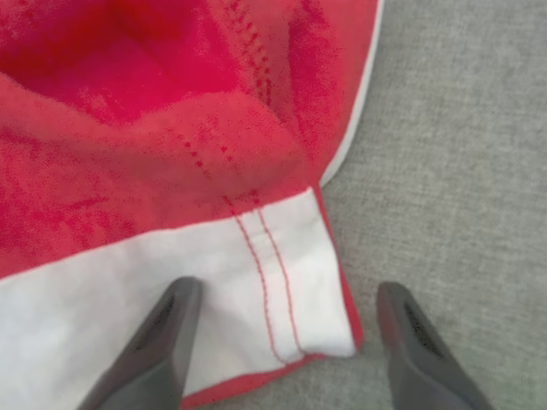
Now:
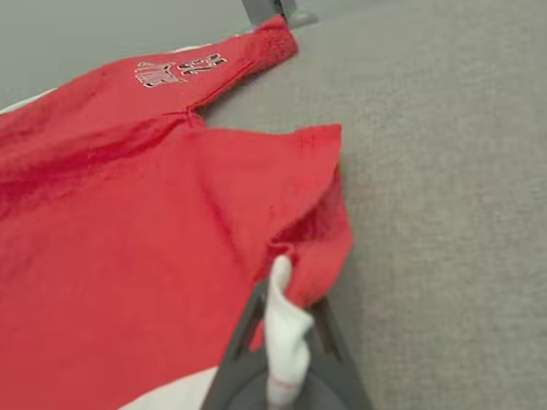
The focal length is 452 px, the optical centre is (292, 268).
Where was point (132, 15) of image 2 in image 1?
out of view
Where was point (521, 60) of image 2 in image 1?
out of view
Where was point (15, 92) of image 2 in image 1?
out of view
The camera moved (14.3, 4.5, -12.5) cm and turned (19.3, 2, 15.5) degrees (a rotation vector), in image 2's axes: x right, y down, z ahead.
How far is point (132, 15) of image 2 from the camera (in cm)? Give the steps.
In image 1: out of view, so can't triangulate
Estimated depth ≈ 57.6 cm
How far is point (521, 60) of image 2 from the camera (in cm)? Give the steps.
In image 1: out of view, so can't triangulate
Estimated depth ≈ 20.8 cm
